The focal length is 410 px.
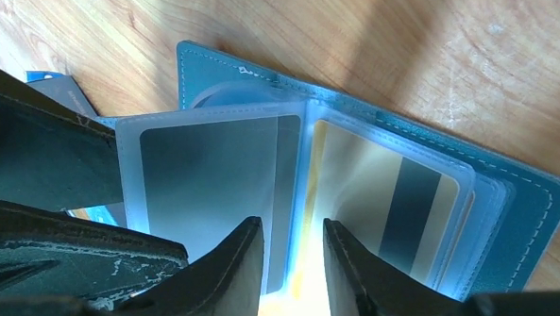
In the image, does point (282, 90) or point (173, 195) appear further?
point (282, 90)

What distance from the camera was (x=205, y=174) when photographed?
13.3cm

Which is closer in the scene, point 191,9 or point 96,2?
point 191,9

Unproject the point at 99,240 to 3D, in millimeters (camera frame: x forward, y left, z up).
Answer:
(104, 46, -21)

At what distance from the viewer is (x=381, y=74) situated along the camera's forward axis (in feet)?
0.415

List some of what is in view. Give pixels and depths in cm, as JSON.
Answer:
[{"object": "tan-gold card", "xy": [365, 189], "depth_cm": 13.4}, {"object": "dark grey card", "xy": [205, 175], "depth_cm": 13.4}]

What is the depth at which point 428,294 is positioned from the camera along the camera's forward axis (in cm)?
7.5

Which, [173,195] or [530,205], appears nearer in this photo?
[530,205]

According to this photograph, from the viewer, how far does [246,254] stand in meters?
0.111

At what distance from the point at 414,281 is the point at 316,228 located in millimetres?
76

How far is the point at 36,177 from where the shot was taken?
0.435ft

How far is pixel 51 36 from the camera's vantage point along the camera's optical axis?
0.321 metres

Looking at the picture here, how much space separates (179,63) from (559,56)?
0.476ft

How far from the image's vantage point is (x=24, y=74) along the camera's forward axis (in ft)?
1.319

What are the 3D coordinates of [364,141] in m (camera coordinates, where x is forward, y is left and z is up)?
(0.129, -0.027, 0.005)

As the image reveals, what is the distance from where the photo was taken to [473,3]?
0.336 feet

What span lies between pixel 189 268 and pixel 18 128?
6.8 cm

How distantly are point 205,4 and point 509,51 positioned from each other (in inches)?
4.95
